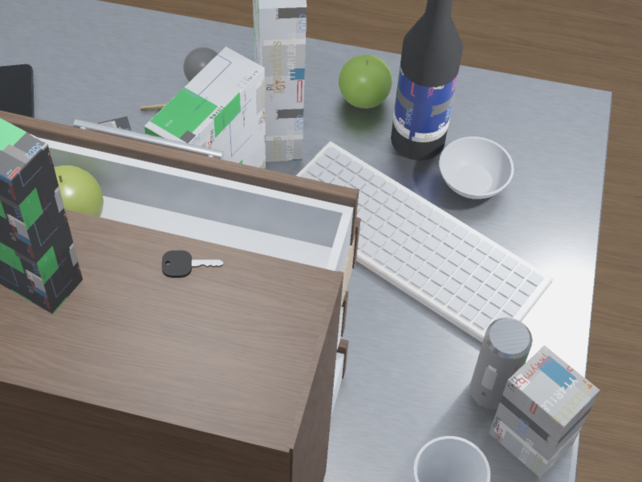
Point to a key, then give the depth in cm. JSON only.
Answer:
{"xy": [184, 263], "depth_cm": 98.6}

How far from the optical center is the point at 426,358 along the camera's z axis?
1428mm

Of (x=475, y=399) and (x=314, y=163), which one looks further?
(x=314, y=163)

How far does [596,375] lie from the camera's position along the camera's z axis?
7.219 ft

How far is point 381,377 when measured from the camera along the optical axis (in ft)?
4.632

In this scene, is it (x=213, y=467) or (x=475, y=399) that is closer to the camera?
(x=213, y=467)

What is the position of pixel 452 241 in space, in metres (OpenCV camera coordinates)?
(0.170, 0.001, 1.507)

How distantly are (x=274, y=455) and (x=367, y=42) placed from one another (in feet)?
6.130

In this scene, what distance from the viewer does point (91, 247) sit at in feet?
3.272

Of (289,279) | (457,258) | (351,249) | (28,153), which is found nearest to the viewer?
(28,153)

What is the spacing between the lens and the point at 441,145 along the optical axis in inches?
62.85

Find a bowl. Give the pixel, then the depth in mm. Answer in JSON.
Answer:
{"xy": [476, 167], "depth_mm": 1593}

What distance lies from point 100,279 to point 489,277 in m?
0.641

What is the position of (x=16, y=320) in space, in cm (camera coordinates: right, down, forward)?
(-25.0, 6.5, 95.4)

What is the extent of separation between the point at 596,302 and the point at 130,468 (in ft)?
4.816

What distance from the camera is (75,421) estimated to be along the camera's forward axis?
952 mm

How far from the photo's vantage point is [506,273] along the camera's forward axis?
1.481 m

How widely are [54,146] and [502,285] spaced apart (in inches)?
24.86

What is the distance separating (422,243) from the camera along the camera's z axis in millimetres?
1507
